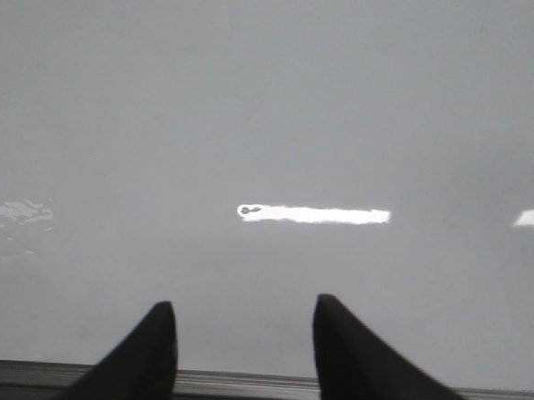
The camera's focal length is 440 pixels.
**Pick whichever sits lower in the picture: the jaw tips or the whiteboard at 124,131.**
the jaw tips

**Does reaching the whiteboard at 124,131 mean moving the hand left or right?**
left

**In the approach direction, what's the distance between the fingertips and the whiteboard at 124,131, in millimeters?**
267 mm

